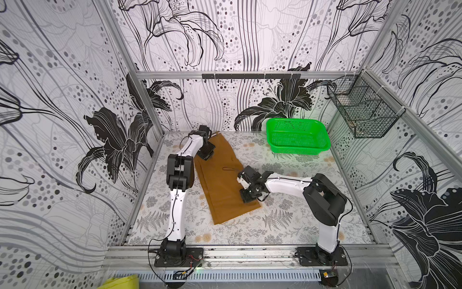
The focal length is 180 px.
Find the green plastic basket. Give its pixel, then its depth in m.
(286, 136), 1.211 m
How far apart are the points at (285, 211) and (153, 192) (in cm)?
70.6
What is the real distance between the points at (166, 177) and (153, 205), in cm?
35.1
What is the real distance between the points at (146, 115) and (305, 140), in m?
1.044
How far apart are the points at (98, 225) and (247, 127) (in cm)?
95.8
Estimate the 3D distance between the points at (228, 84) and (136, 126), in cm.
56.9
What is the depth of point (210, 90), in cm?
103.2
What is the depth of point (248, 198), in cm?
82.4
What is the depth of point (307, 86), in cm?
102.1
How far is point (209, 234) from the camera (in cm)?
81.8
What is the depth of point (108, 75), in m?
0.758
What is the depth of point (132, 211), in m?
0.944
